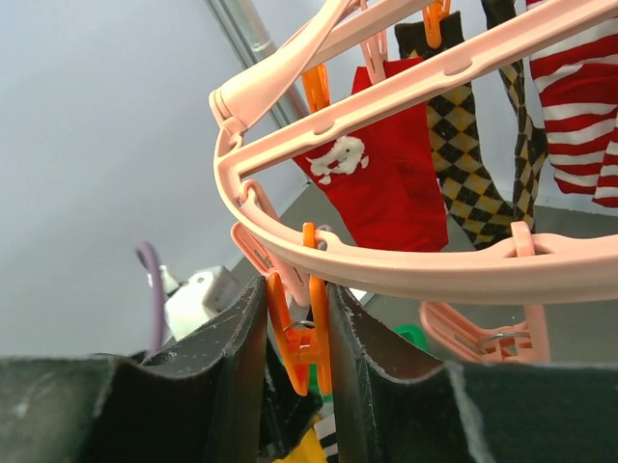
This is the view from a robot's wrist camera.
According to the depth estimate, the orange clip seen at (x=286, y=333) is fifteen centimetres from the camera.
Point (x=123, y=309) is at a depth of seventy-two centimetres.
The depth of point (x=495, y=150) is fifty-eight centimetres.
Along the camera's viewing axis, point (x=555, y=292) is ten centimetres out.
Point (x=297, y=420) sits thirty-two centimetres from the camera.
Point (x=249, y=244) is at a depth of nineteen centimetres.
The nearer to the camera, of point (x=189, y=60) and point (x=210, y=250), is point (x=189, y=60).
